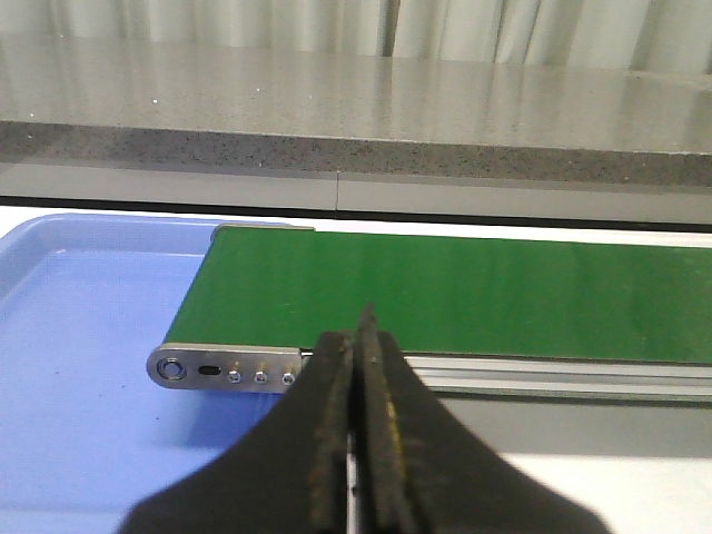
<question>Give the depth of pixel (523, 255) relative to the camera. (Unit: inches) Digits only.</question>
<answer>16.4</answer>
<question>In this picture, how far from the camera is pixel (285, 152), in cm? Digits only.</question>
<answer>58.4</answer>
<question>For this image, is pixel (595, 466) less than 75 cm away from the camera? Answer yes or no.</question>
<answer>Yes</answer>
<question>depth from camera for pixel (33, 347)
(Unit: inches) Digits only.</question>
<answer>15.4</answer>
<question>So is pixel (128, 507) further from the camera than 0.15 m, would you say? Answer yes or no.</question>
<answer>Yes</answer>
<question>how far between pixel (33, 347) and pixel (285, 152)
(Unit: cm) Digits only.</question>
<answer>29.9</answer>
